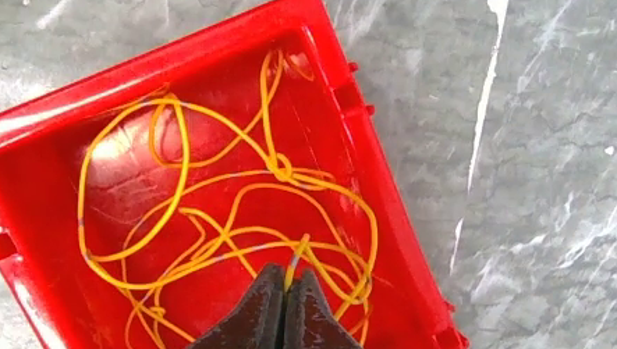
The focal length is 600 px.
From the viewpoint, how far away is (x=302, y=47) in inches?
7.28

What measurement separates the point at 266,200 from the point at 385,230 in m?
0.072

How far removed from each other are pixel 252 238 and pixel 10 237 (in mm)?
105

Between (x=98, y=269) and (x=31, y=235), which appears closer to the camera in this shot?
(x=31, y=235)

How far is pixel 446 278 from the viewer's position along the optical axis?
11.11 inches

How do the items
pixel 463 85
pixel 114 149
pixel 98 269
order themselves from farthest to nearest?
1. pixel 463 85
2. pixel 114 149
3. pixel 98 269

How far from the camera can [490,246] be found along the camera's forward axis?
284 mm

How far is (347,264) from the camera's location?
26.2 centimetres

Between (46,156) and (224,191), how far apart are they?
0.074m

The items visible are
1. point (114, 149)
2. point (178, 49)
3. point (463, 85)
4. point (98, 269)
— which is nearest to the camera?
point (178, 49)

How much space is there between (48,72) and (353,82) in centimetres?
13.3

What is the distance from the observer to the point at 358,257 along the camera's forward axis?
25.4 centimetres

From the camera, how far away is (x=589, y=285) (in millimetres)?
295

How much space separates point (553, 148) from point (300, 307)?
214mm

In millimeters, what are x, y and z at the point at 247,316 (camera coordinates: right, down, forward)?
(-11, 25, 106)

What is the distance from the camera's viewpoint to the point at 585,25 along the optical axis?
282mm

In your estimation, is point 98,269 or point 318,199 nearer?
point 98,269

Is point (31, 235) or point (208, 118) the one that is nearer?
point (31, 235)

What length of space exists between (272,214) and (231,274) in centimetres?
3.2

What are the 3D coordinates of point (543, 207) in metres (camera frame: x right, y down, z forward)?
(0.113, 0.016, 0.287)

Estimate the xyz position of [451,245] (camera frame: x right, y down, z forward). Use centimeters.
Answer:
(6.8, 3.4, 28.1)

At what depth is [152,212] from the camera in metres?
0.248

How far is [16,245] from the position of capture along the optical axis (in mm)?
175
